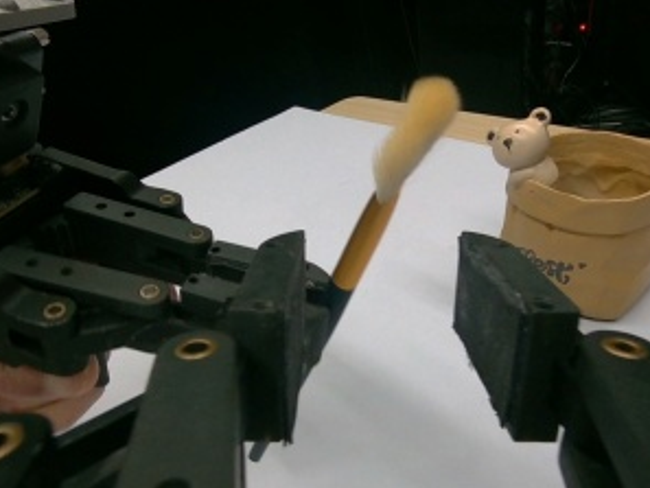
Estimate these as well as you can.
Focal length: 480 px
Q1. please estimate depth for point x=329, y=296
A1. Around 12.6 cm.

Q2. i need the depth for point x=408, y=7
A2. Around 151.4 cm.

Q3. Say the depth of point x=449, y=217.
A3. Around 35.5 cm.

